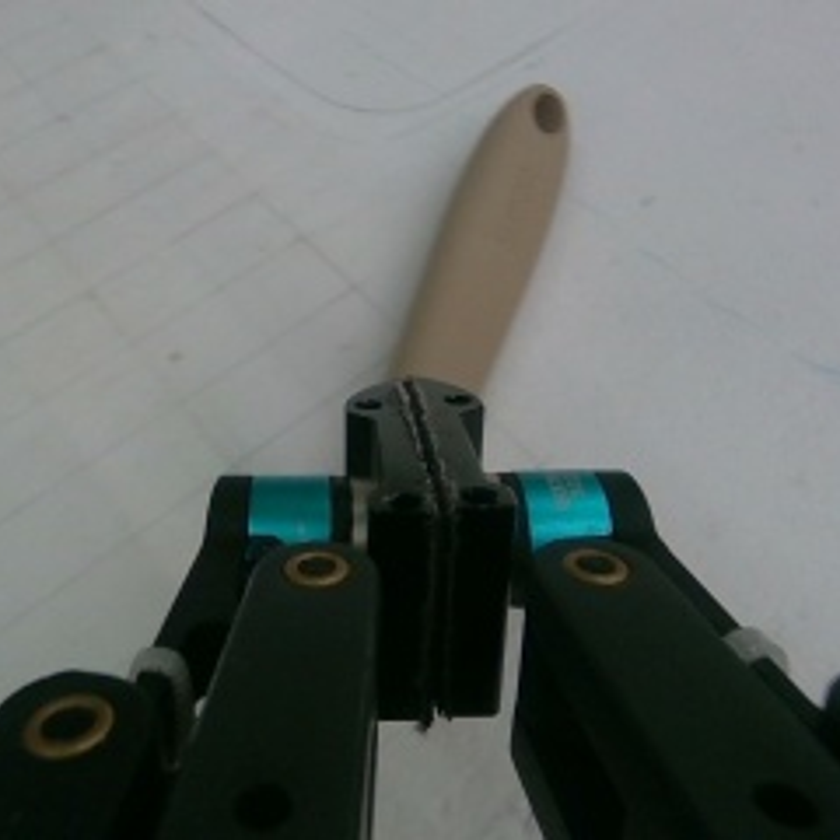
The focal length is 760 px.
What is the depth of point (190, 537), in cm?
14.7
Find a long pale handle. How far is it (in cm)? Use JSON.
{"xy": [495, 222], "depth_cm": 17.2}
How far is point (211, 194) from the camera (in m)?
0.191
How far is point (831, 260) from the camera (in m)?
0.174
